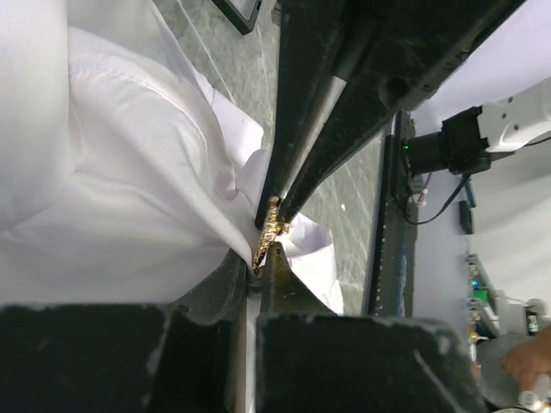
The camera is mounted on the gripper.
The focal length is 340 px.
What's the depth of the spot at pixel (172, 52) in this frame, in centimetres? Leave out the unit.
22
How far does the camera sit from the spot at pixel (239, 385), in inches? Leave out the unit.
3
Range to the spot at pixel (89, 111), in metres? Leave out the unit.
0.14
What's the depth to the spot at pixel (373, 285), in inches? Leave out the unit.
17
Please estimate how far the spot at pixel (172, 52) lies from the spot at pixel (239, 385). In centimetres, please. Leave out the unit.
22
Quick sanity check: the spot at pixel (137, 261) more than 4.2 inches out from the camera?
Yes
